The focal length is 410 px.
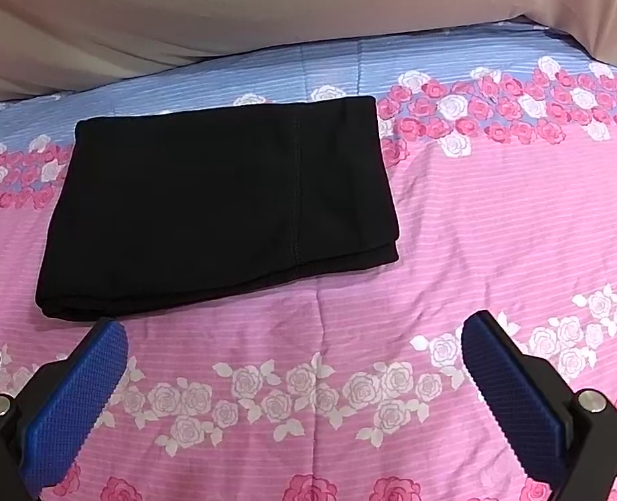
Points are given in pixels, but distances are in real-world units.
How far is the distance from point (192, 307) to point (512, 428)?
279mm

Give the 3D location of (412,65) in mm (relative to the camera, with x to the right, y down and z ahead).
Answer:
(124, -212, 443)

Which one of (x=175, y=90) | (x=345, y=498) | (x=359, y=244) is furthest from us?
(x=175, y=90)

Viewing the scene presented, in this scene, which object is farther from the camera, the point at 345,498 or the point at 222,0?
the point at 222,0

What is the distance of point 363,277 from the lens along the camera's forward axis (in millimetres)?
317

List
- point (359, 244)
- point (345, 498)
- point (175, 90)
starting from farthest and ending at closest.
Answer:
point (175, 90)
point (359, 244)
point (345, 498)

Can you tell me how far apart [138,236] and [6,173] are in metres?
0.318

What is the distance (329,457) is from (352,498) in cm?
3.4

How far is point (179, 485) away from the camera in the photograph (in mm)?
254

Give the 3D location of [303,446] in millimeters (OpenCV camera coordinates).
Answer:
(-2, 135, 264)

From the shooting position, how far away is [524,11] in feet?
1.249

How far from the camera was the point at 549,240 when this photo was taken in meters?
0.307

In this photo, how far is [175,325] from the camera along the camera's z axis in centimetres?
32.1

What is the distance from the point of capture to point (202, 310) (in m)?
0.325

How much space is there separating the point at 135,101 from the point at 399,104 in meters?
0.337

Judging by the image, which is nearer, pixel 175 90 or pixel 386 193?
pixel 386 193

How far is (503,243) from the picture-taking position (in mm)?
313

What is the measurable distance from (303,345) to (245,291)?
6.3cm

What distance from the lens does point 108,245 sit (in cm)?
34.0

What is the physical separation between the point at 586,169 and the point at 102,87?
2.034 feet

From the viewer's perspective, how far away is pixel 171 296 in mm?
317

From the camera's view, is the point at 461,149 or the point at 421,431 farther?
the point at 461,149

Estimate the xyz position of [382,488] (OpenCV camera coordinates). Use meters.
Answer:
(0.050, 0.161, 0.244)
